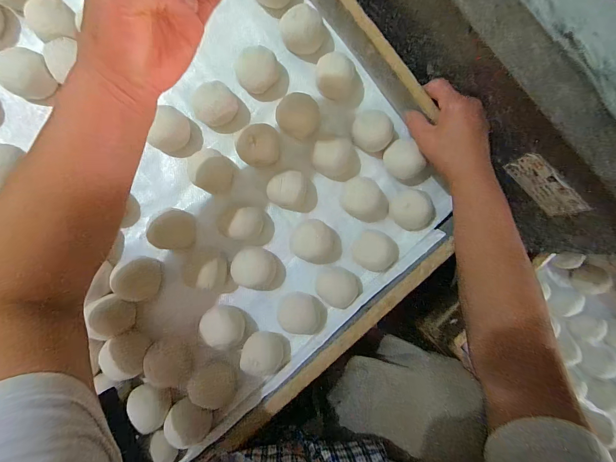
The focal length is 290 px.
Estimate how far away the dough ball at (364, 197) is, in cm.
39.0
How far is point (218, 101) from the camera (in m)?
0.357
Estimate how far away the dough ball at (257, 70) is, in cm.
37.9
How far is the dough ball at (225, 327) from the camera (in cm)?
37.8
